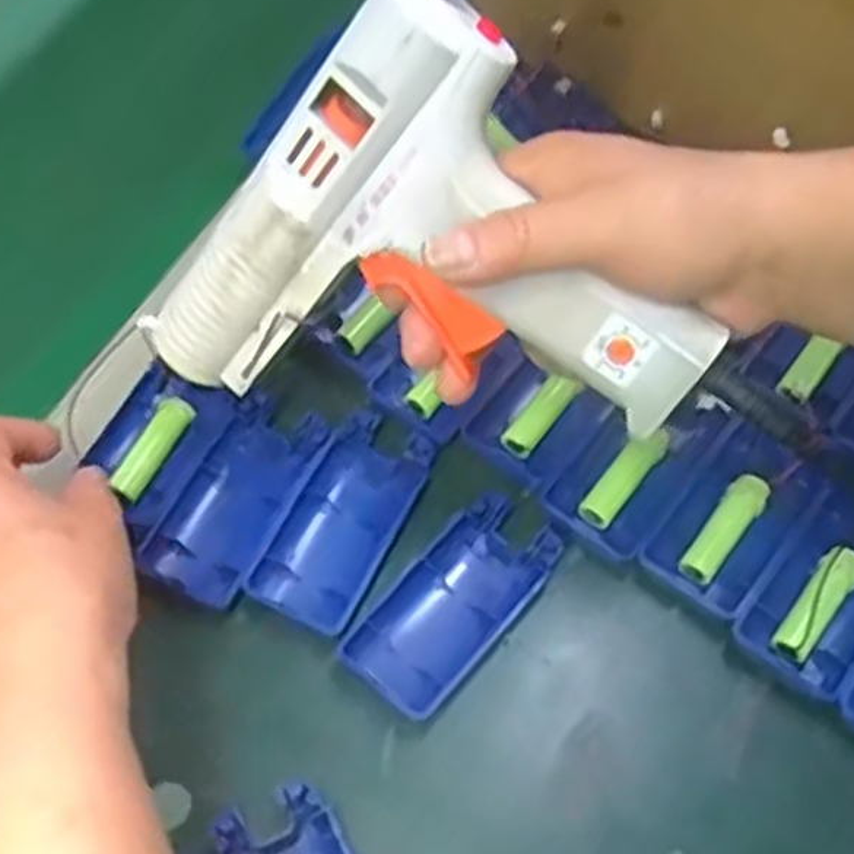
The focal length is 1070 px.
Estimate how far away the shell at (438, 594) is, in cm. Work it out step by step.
Edges: (546, 526), (388, 703)
Real size ≈ 9.5 cm
Size in pixels = √((546 − 388)² + (703 − 526)²) = 237 px
Depth = focal length × real size / size in pixels = 1070 × 9.5 / 237 = 42.9 cm
